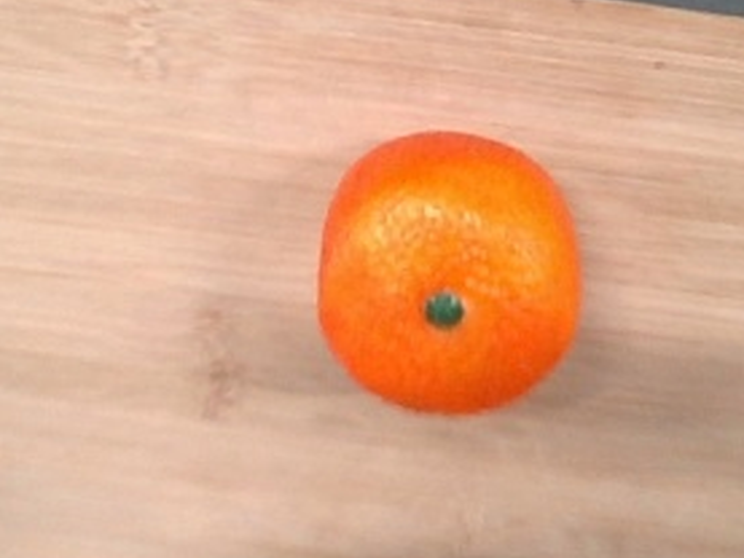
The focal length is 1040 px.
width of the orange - 6.0 centimetres
